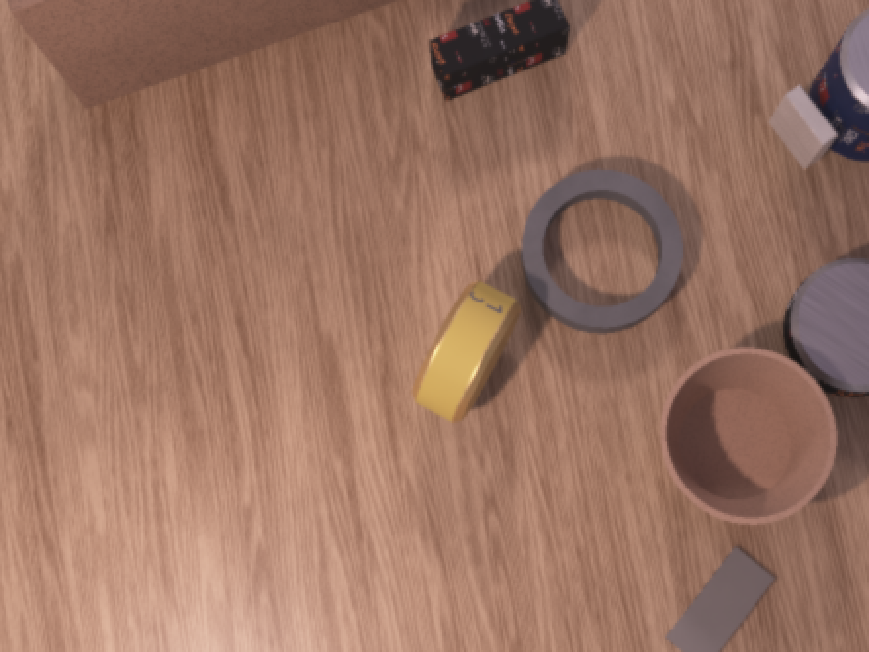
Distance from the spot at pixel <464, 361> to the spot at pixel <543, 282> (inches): 3.8
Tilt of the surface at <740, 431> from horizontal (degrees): 0
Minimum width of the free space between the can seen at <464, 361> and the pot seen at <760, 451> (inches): 4.1
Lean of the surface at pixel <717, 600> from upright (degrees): 90
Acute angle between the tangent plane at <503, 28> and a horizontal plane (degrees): 0
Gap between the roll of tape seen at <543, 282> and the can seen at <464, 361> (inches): 0.7
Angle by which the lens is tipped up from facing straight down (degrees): 9
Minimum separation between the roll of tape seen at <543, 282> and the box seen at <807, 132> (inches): 3.7
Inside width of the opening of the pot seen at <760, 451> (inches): 3.9
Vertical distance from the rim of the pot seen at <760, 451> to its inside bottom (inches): 2.2
